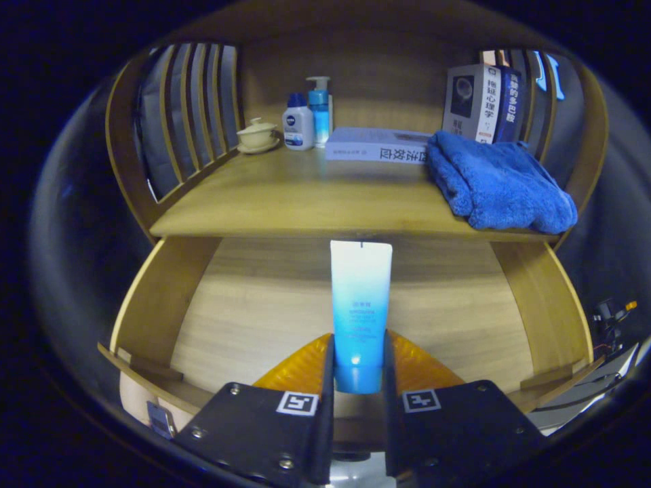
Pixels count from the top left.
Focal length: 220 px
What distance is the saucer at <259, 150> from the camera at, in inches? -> ~15.5 inches.
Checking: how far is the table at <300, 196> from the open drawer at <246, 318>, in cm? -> ~18.3 centimeters.
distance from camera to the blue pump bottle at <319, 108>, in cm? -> ~34.8 centimeters.
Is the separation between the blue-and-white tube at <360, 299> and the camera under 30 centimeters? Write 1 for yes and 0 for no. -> 1
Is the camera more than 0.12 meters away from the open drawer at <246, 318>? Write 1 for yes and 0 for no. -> 1
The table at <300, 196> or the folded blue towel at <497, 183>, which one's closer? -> The folded blue towel.
